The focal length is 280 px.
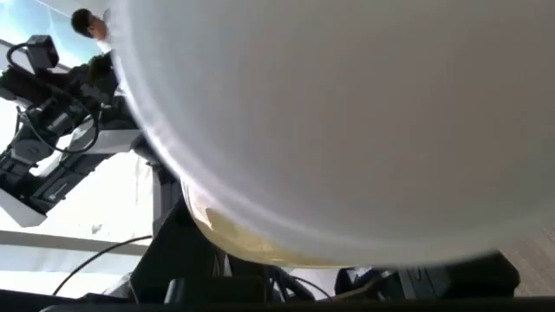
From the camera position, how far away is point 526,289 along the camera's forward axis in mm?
254

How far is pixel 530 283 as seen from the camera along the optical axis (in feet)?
0.831
